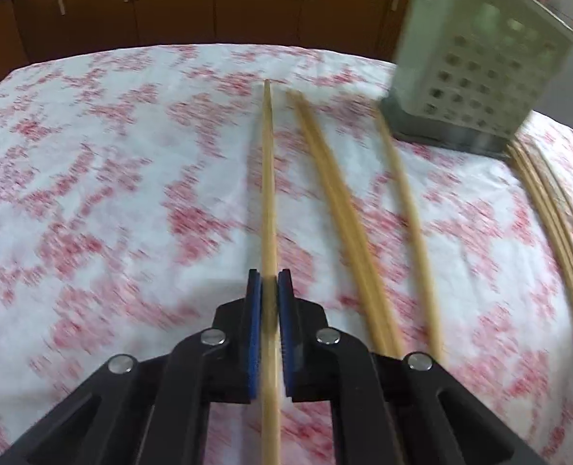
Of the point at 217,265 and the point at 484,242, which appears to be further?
the point at 484,242

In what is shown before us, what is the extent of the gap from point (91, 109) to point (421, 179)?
0.245m

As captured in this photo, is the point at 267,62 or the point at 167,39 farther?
the point at 167,39

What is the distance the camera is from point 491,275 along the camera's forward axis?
0.142 meters

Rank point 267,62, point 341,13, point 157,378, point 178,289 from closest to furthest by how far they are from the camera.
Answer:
1. point 157,378
2. point 178,289
3. point 267,62
4. point 341,13

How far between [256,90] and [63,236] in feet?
0.554

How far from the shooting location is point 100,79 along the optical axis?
8.06 inches

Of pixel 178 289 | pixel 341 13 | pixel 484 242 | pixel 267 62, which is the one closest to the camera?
pixel 178 289

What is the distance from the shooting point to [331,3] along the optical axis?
937mm

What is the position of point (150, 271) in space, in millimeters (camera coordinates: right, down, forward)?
(-60, 18, 122)

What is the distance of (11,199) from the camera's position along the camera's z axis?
0.127m

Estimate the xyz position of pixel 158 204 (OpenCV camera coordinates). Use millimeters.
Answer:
(-65, -14, 142)

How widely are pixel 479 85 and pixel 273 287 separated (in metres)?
0.182

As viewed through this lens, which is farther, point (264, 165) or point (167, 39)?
point (167, 39)

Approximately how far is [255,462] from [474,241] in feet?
0.525

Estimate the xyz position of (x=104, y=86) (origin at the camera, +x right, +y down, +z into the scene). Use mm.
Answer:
(-155, -122, 197)

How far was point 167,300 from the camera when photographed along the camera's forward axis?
11.6cm

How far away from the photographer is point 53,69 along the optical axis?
216 mm

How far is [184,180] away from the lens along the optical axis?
152 mm

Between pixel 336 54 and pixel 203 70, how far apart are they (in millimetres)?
139

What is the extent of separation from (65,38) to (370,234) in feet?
5.320

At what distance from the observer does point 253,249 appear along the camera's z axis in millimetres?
135

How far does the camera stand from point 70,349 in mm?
95
